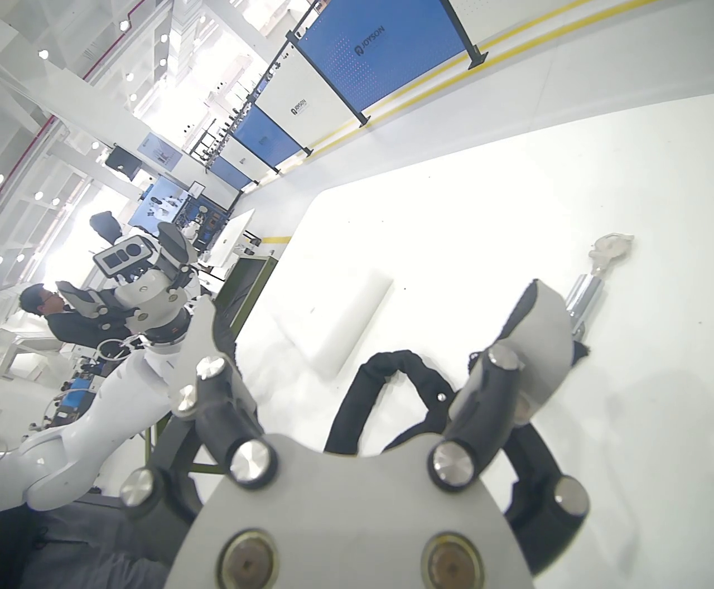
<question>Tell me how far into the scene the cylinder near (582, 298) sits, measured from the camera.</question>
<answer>21.7 cm</answer>
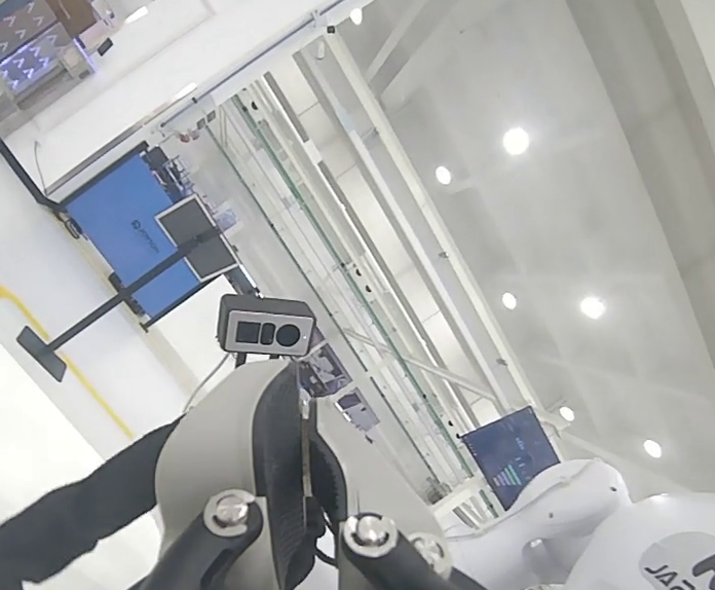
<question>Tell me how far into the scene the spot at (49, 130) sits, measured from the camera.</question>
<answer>403.6 cm</answer>
